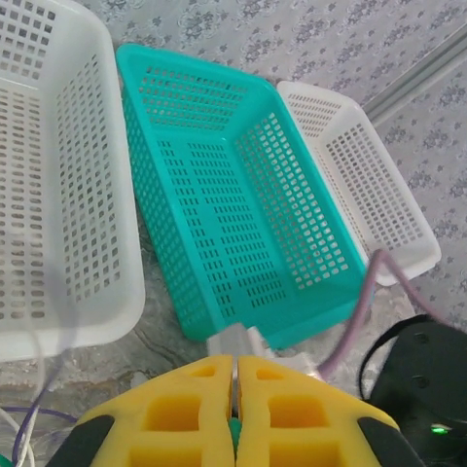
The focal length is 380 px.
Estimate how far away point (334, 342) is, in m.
0.553
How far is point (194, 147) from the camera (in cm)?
55.4
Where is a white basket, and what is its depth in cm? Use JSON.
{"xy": [364, 179], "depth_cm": 74.0}
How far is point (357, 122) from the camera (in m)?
0.744
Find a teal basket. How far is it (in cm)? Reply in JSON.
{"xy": [256, 250], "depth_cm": 53.6}
